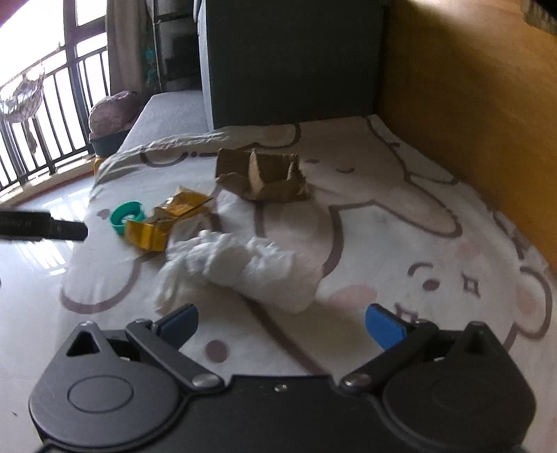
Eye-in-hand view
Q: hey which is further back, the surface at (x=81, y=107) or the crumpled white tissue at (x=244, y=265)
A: the surface at (x=81, y=107)
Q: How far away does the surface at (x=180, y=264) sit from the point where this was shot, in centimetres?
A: approximately 21.7 centimeters
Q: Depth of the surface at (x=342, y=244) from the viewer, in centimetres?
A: approximately 27.9 centimeters
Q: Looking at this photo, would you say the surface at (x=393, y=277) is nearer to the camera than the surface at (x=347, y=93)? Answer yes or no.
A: yes
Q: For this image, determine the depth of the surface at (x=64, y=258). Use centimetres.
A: approximately 95.4 centimeters
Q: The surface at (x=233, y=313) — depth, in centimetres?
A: approximately 21.8 centimeters
